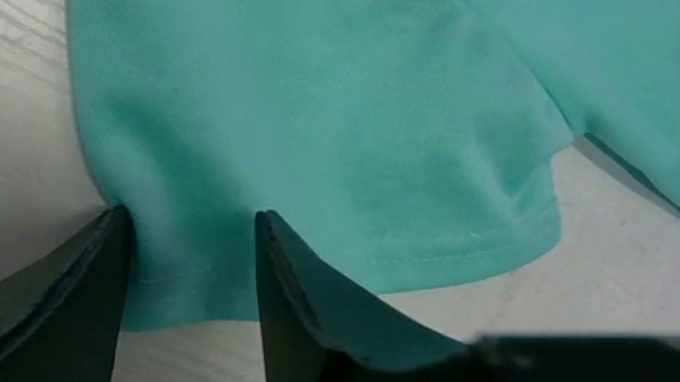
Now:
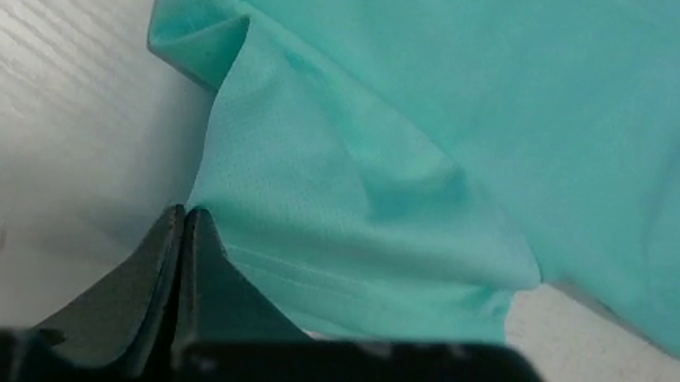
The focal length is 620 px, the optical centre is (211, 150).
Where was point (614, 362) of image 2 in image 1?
[636, 236]
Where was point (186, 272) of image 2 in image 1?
on the gripper
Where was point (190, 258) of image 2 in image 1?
on the gripper
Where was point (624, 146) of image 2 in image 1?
out of view
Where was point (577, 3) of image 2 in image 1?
out of view
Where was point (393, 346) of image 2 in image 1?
on the gripper
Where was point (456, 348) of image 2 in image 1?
on the gripper
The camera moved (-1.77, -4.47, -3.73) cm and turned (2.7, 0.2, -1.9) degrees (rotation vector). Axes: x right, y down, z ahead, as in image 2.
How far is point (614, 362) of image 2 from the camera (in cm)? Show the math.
In image 1: (636, 236)
Lens distortion: small
Corrected for the turn = (636, 236) rotated by (-2.7, -0.2, 1.9) degrees = (633, 280)
Shift in y = 280 - 362 = -82 px
Pixels from centre = 280 - 150 = 130 px
Depth = (focal length * move down - pixels from centre * move ahead) / shift = (620 * (-4.47) - 130 * (-3.73)) / (-82) = (-2771.4 - (-484.9)) / (-82) = -2286.5 / (-82) = 27.9 cm
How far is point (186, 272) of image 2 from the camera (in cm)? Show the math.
In image 1: it moves with the camera, so can't triangulate
Estimated depth: about 10.3 cm
